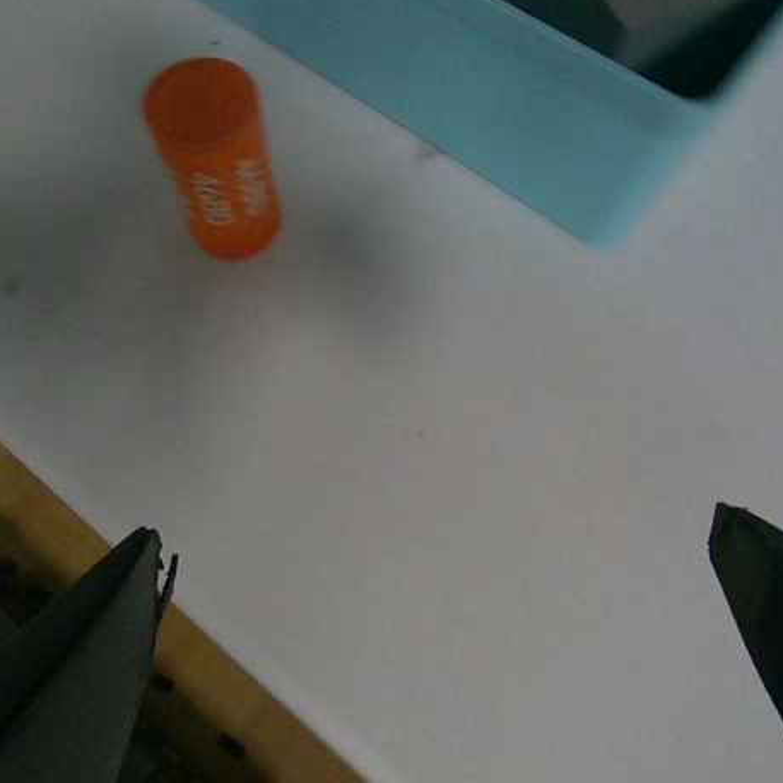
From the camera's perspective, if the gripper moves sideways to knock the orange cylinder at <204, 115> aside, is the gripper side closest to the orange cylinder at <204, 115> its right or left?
left
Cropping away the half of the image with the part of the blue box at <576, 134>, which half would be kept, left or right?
left
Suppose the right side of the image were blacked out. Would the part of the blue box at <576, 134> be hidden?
yes
